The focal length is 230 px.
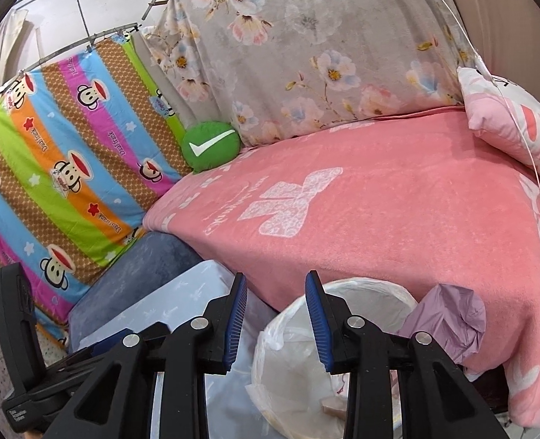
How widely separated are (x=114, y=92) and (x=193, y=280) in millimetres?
1122

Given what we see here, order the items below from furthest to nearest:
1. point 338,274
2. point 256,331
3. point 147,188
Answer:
point 147,188
point 256,331
point 338,274

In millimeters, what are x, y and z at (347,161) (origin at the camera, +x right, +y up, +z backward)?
(215, 162, -596)

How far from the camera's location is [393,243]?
0.316 meters

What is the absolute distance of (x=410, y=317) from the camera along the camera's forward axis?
0.724 feet

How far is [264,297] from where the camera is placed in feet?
1.928

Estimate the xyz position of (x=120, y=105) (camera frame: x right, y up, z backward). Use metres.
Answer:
(-0.809, 0.617, -0.930)

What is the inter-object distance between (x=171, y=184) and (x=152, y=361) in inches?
51.70

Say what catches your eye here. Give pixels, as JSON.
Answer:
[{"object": "purple plastic bag", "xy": [447, 320]}]

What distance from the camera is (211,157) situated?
124.6 centimetres

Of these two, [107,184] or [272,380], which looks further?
[107,184]

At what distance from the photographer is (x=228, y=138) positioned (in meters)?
1.248

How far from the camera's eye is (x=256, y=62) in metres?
0.834

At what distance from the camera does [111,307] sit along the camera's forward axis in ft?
2.180

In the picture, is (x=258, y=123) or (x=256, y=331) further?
(x=258, y=123)

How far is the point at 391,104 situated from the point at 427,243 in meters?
0.643

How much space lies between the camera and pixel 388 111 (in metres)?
0.710

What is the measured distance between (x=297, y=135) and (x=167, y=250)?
0.795m
